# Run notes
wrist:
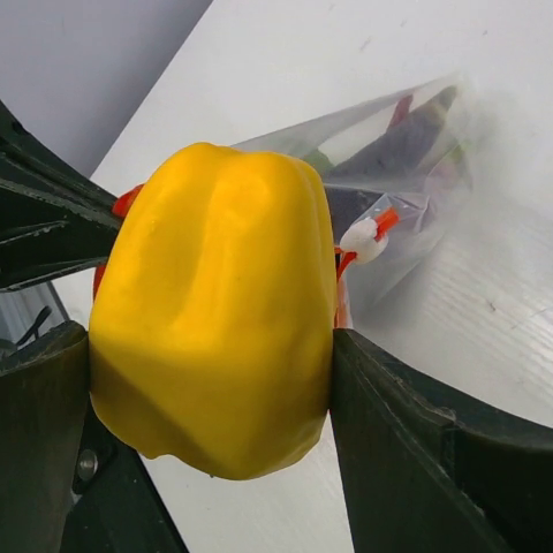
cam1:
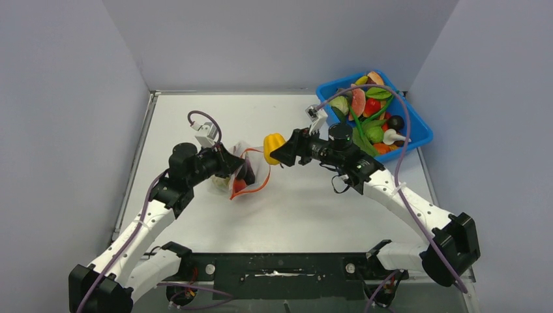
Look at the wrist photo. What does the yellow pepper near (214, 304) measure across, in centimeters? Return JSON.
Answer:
{"estimate_cm": 6.2}
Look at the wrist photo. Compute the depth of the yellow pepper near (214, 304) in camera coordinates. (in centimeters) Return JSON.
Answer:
{"estimate_cm": 11.9}
